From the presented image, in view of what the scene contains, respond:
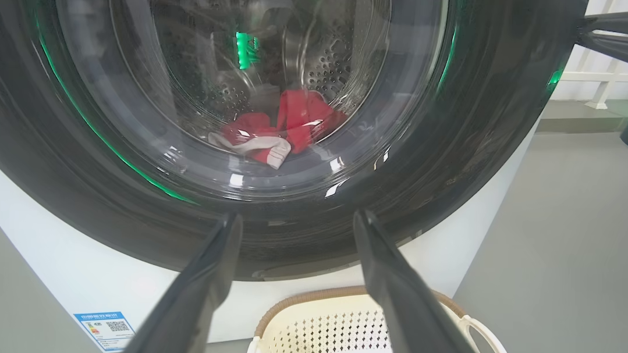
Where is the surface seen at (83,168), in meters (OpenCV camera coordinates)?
(-0.200, -0.007, 0.230)

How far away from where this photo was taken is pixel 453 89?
233 mm

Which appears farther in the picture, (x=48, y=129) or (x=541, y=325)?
(x=541, y=325)

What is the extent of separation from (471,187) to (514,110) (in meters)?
0.074

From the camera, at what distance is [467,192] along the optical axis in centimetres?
26.6

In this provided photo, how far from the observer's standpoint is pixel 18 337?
0.454 meters

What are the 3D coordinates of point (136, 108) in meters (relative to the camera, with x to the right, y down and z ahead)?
(-0.176, -0.067, 0.268)

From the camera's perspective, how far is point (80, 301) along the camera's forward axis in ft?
1.139

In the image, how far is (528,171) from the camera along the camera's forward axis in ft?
2.837

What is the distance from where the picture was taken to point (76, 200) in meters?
0.232

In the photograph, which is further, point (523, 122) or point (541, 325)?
point (541, 325)

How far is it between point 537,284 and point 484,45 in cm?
54.7

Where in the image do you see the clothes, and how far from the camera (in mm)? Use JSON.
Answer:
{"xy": [298, 121], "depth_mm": 344}

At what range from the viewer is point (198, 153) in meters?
0.309

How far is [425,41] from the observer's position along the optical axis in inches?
9.60

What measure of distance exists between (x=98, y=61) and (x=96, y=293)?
289 mm

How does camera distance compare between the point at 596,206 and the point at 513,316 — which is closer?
the point at 513,316

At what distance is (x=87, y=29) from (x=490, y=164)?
0.358 metres
